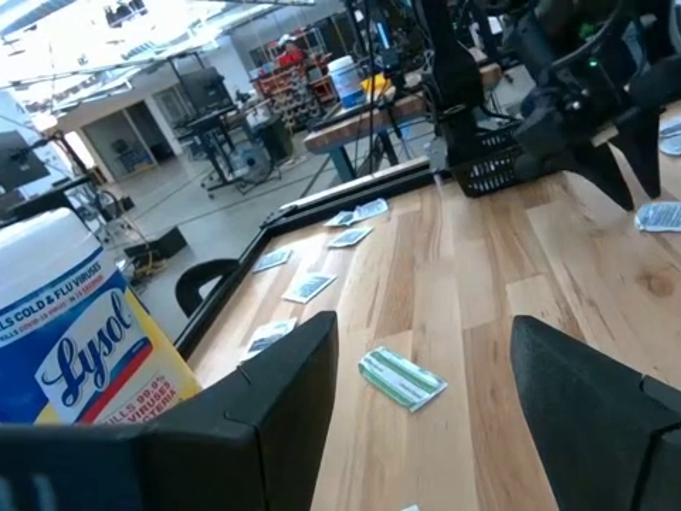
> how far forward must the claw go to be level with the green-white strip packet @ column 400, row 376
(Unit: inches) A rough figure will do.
about 9in
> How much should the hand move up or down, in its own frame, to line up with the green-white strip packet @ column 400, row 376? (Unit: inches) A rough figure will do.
6in down
